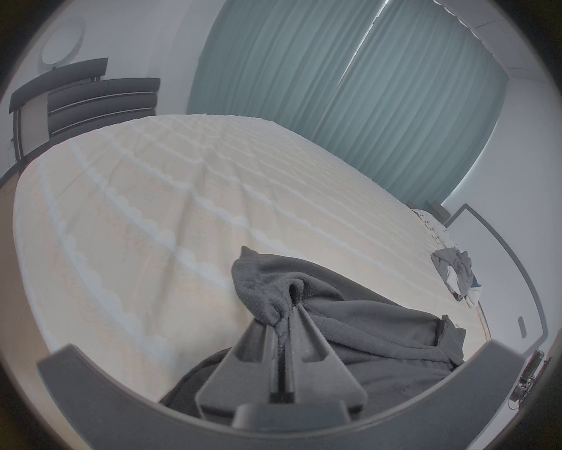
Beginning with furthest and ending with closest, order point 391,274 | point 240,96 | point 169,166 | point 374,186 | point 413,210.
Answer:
point 240,96, point 413,210, point 374,186, point 391,274, point 169,166

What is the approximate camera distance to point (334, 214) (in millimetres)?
319

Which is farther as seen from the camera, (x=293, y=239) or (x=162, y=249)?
(x=293, y=239)

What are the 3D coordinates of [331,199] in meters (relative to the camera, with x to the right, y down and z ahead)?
(0.131, -0.065, 0.374)

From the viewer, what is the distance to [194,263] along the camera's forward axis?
13.1 centimetres

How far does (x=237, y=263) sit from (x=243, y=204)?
9.9 cm

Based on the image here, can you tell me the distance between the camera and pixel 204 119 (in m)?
0.445

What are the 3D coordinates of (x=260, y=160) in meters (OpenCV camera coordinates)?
(-0.049, -0.159, 0.360)

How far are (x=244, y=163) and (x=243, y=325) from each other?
0.994 ft

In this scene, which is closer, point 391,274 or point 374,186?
point 391,274

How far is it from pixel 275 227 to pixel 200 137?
315mm

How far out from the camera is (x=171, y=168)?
200mm

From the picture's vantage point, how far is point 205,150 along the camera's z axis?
28.4 centimetres

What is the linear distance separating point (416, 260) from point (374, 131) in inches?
52.32

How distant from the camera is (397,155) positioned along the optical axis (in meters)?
1.177

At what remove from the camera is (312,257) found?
0.202 meters

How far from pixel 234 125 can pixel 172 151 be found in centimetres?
41.1

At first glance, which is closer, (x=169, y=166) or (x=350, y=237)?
(x=169, y=166)

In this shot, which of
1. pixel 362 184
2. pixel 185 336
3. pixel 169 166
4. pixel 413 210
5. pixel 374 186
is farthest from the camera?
pixel 413 210

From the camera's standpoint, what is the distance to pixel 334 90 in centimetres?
105.5

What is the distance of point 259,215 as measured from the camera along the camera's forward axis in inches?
8.49

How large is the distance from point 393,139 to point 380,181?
1.474 ft

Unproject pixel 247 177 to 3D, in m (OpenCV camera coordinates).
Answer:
(-0.061, -0.088, 0.274)
